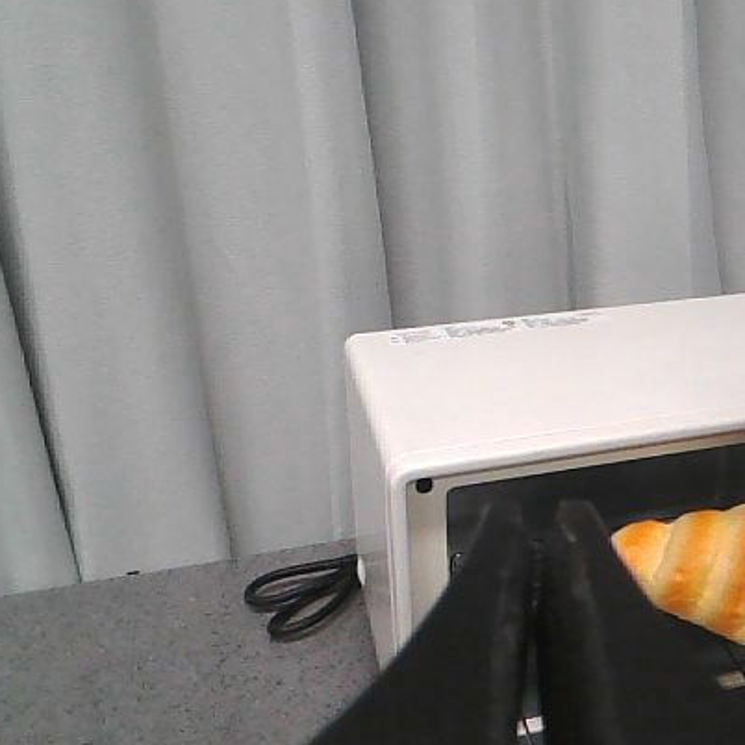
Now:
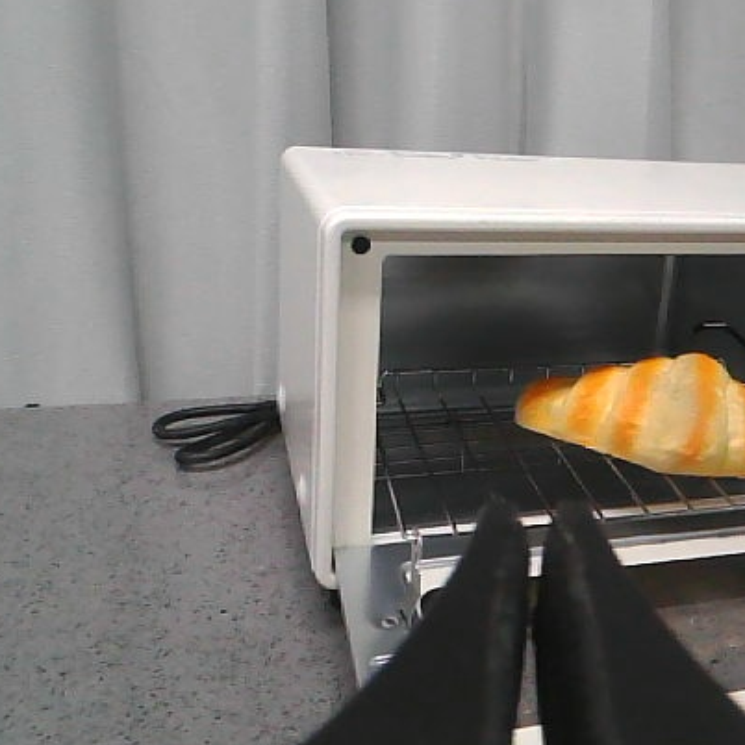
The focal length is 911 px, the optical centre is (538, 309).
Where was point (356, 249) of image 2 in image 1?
[420, 489]
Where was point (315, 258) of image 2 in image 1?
[383, 499]
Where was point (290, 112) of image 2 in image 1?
[347, 278]
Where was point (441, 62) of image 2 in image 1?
[486, 209]
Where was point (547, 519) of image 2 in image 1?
on the gripper
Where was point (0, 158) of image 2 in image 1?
[87, 355]
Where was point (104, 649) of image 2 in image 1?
out of view
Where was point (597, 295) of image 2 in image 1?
hidden
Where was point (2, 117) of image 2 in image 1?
[86, 319]
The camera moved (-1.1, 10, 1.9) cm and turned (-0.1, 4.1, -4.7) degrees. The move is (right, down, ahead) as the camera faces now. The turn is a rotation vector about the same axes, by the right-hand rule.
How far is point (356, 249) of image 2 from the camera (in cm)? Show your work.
Same point in image 1: (420, 489)
Lens distortion: small
With the camera's turn undone = (420, 489) rotated by (0.1, -4.1, 4.7) degrees = (339, 477)
Parallax in y = 477 - 249 = 228 px
Pixels from centre = 477 - 309 = 168 px
Depth = (focal length · move down - pixels from centre · move ahead) / parallax = (911 · 10 - 168 · 1.9) / 228 = (9110 - 319.2) / 228 = 8790.8 / 228 = 38.6 cm
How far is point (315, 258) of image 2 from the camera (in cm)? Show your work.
Same point in image 1: (383, 499)
Lens distortion: small
With the camera's turn undone = (383, 499) rotated by (0.1, -4.1, 4.7) degrees = (300, 484)
Parallax in y = 484 - 258 = 226 px
Pixels from centre = 484 - 309 = 175 px
Depth = (focal length · move down - pixels from centre · move ahead) / parallax = (911 · 10 - 175 · 1.9) / 226 = (9110 - 332.5) / 226 = 8777.5 / 226 = 38.8 cm
